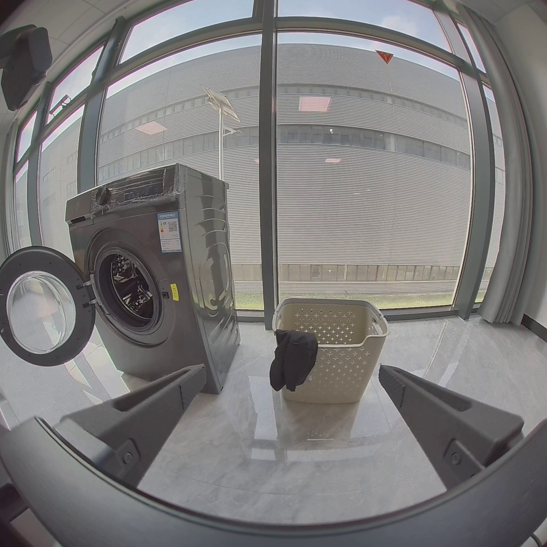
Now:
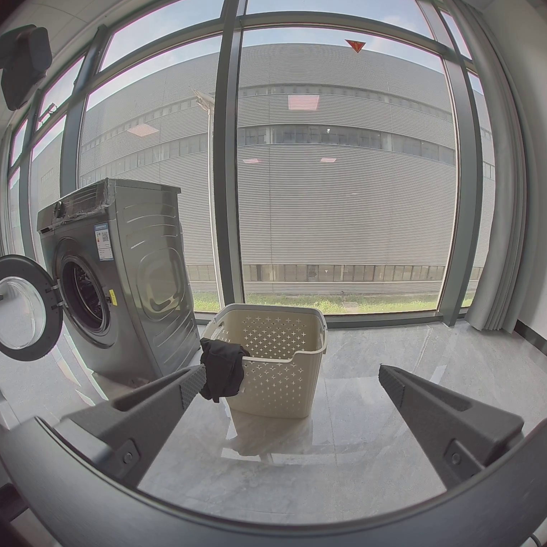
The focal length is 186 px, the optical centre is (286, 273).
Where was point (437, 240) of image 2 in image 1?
[454, 240]
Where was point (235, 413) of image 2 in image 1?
[292, 403]
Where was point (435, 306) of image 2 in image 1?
[451, 301]
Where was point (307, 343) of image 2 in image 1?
[355, 333]
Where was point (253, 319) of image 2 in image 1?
[307, 312]
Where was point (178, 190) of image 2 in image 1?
[227, 186]
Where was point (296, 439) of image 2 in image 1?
[354, 422]
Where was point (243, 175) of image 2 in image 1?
[284, 175]
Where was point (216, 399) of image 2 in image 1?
[293, 388]
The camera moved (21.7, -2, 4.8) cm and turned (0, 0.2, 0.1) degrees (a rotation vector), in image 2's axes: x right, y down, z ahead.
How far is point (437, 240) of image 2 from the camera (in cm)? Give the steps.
Match in image 1: (454, 240)
Lens distortion: too large to triangulate
Depth ≈ 101.7 cm
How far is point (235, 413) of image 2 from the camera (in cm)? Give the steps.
Match in image 1: (292, 403)
Lens distortion: too large to triangulate
Depth ≈ 60.0 cm
